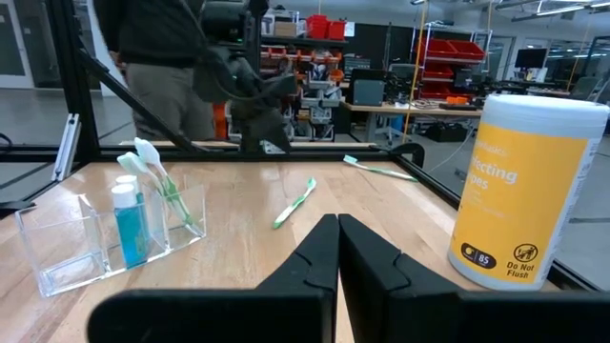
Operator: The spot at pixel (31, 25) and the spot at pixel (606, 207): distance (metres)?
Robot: 7.461 metres
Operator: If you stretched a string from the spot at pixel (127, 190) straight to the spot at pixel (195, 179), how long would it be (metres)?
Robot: 0.287 metres
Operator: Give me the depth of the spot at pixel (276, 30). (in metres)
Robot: 2.246 metres
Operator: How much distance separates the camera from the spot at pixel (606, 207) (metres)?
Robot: 2.755 metres
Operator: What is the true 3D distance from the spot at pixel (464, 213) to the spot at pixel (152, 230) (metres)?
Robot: 0.384 metres
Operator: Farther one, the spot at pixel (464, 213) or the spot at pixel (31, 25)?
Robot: the spot at pixel (31, 25)
